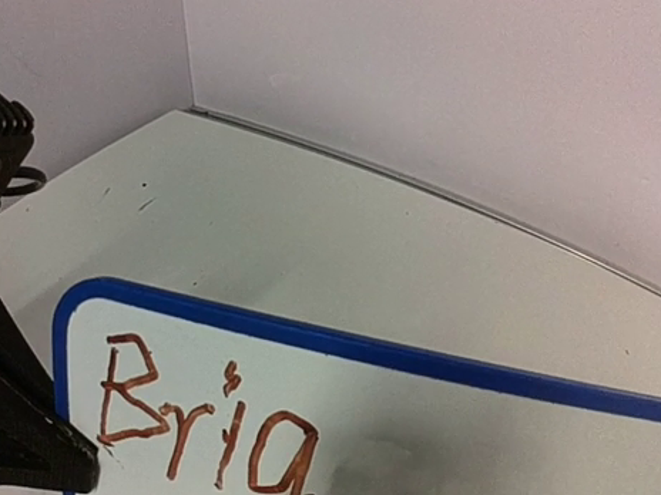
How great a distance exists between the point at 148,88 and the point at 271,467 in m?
0.623

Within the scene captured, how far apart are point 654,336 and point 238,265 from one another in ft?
1.289

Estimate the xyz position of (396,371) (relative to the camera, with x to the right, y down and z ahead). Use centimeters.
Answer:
(1.7, 3.0, 11.7)

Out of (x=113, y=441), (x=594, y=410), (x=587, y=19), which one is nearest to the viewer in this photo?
(x=594, y=410)

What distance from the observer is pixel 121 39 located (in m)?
0.555

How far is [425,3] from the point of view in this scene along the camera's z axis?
453mm

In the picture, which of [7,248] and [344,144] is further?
[344,144]

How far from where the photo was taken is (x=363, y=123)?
57.6 cm

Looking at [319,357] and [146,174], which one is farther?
[146,174]

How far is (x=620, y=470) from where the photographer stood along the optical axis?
0.110 metres

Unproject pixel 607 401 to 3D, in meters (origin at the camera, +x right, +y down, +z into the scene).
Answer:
(0.072, 0.037, 0.108)

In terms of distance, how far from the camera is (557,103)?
1.427 ft

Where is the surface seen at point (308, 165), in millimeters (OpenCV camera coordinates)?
(-25, -94, 561)

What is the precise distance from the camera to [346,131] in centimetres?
59.7

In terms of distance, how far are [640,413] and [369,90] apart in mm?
494

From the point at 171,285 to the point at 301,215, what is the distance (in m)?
0.149

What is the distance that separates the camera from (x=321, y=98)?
590 mm

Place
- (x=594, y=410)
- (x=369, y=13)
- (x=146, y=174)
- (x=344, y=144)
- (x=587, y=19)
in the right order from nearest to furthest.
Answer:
(x=594, y=410) → (x=587, y=19) → (x=369, y=13) → (x=146, y=174) → (x=344, y=144)

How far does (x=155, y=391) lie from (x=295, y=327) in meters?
0.047

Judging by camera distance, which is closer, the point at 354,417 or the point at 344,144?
the point at 354,417

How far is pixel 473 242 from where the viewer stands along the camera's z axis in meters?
0.469

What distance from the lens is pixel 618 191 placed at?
1.449 ft

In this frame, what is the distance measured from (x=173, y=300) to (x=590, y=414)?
0.114m
